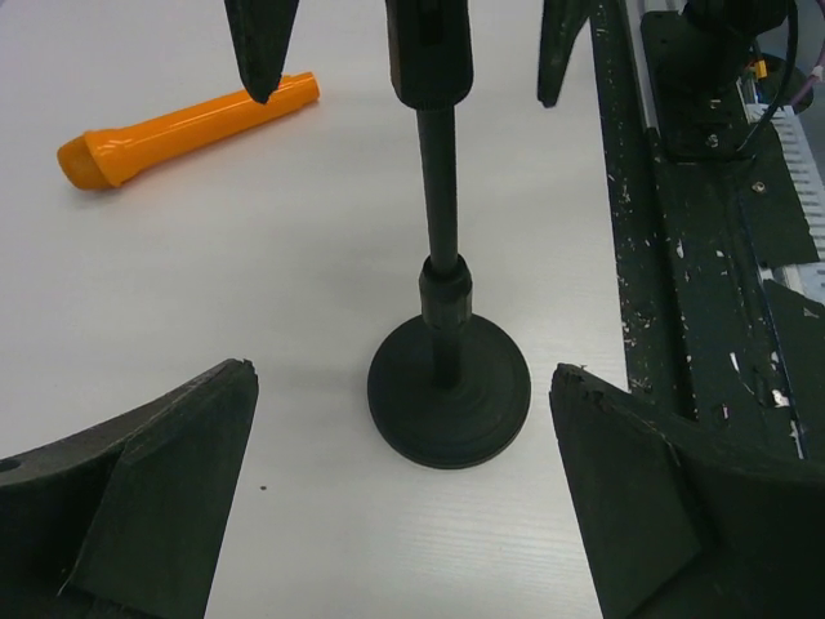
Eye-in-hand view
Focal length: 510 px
Operator: Could you work out the 3D offset from the gripper's fingertips to the orange microphone? Three numbers please, in millimeters, along the camera axes: x right, y down, z forward.
Robot: (-261, -145, 271)
